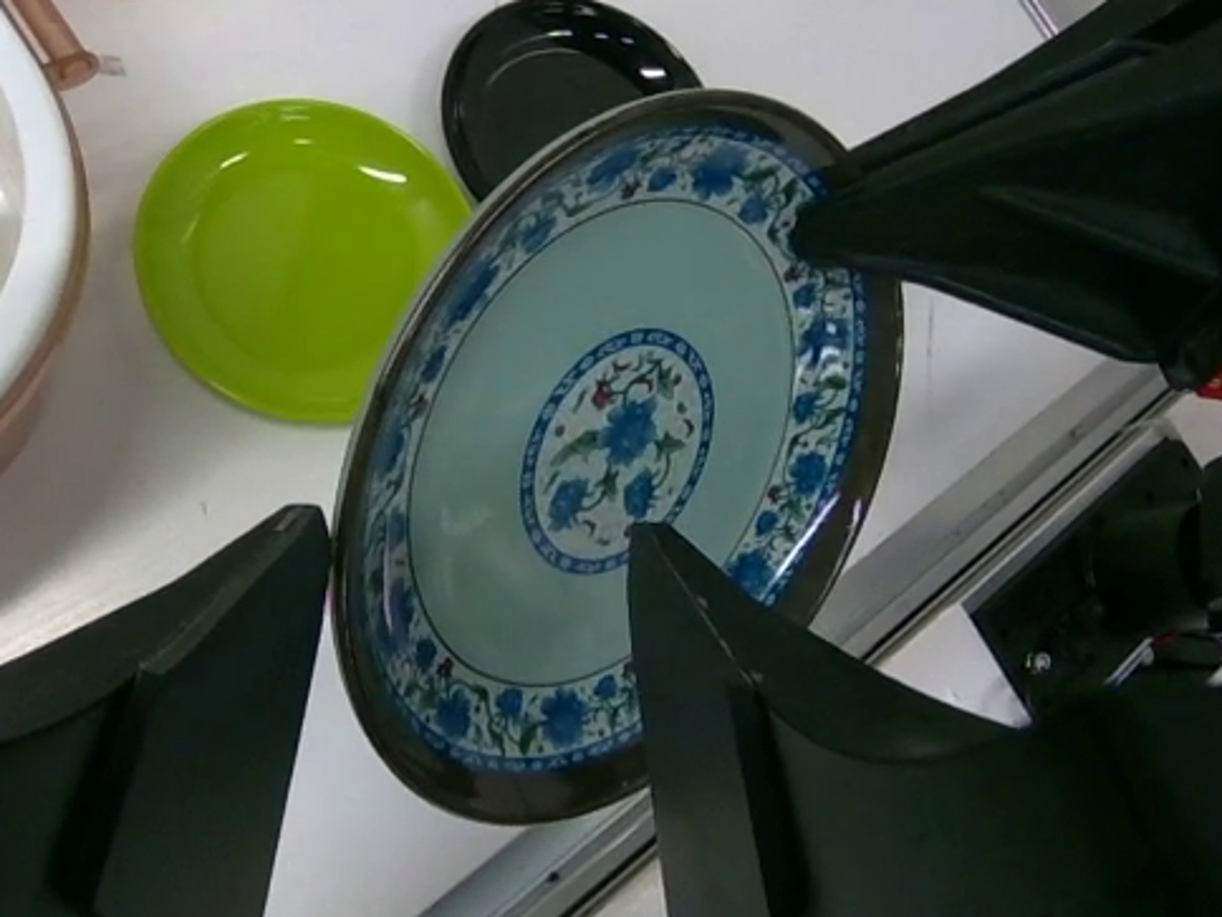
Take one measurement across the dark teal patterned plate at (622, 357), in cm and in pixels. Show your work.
Real size ≈ 14.5 cm
Edges: (435, 802), (796, 115)
Apparent size = √((796 − 435)² + (802 − 115)²) = 776 px
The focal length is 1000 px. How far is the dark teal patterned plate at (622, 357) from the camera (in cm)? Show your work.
Depth = focal length × real size ÷ apparent size = 1000 × 14.5 ÷ 776 = 18.7 cm
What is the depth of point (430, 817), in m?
0.40
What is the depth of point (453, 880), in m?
0.40
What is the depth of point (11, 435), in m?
0.36
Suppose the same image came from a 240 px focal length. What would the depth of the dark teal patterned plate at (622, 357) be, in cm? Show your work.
Depth = focal length × real size ÷ apparent size = 240 × 14.5 ÷ 776 = 4.5 cm
